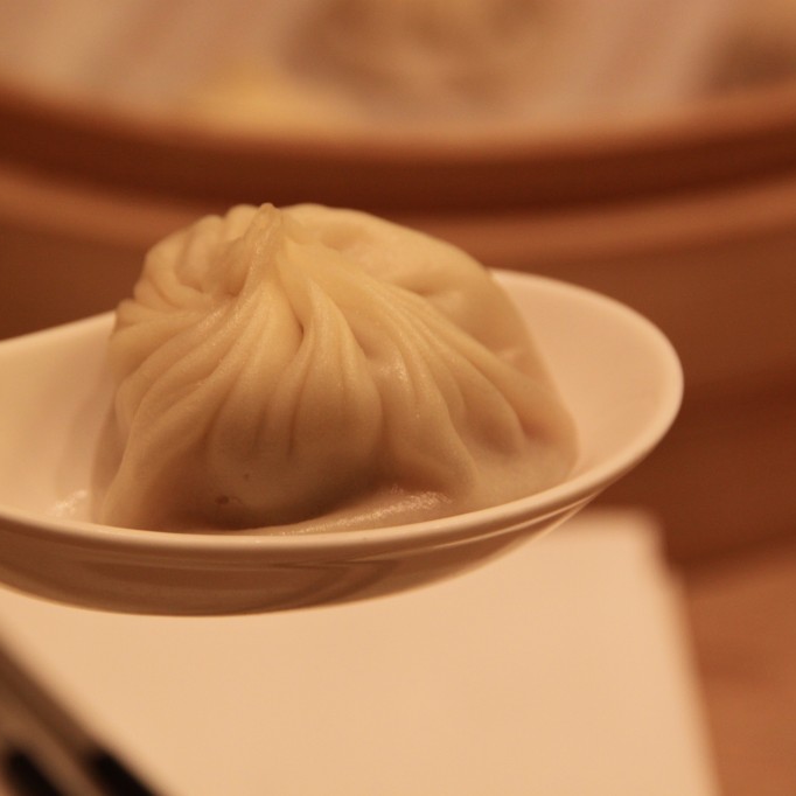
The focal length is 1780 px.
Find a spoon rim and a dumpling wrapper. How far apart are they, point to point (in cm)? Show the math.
Spoon rim: pixel (393, 532), depth ≈ 16.0 cm
Dumpling wrapper: pixel (321, 381), depth ≈ 17.0 cm
Gap across the image ≈ 1.5 cm
Depth gap = 17.0 − 16.0 = 1.0 cm
Straight-line distance = √(gap across the image² + depth gap²) = √(1.5² + 1.0²) = 1.8 cm
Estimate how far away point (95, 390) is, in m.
0.19
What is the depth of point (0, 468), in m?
0.18
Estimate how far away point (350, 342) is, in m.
0.17
